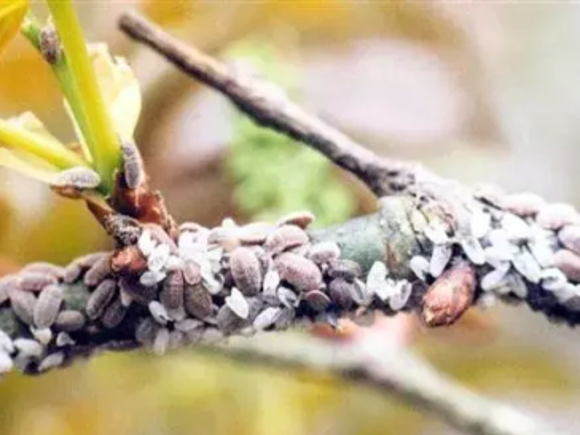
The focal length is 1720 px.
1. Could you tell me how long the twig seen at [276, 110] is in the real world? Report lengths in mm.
27
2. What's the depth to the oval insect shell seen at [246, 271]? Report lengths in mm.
122
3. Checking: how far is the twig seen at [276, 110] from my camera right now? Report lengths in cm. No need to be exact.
14
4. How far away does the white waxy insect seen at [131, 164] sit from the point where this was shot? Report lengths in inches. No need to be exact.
5
